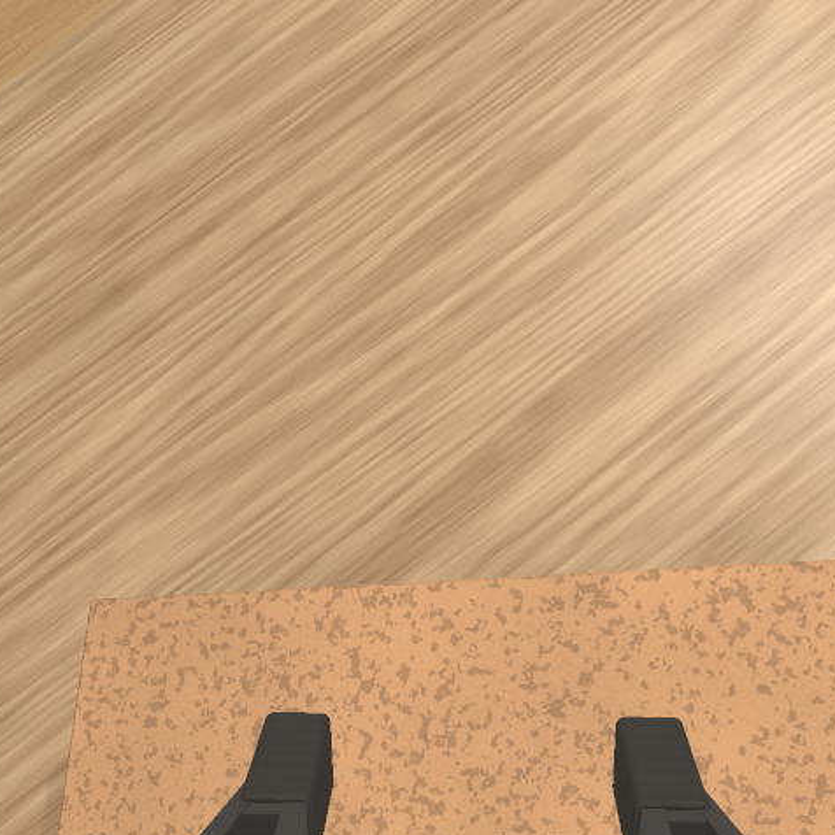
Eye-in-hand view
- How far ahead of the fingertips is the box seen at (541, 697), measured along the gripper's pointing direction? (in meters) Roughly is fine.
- 0.05 m
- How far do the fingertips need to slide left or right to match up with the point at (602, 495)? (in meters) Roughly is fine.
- 0.03 m to the right
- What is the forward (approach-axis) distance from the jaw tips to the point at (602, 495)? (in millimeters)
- 124 mm
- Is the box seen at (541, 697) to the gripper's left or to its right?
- right
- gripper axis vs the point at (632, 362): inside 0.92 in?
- no
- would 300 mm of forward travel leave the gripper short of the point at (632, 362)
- no
